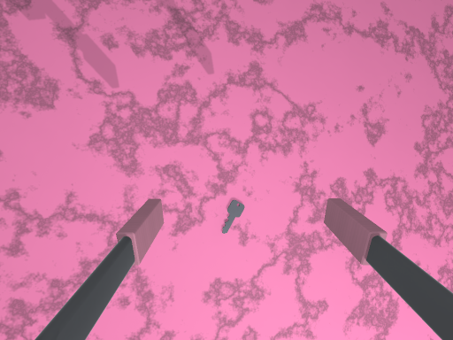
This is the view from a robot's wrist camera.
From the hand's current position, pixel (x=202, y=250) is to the left.
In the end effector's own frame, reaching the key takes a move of zero centimetres left, six centimetres down and eleven centimetres forward.
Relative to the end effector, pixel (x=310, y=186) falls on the right.
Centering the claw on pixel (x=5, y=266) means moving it twenty-four centimetres left and nine centimetres down.
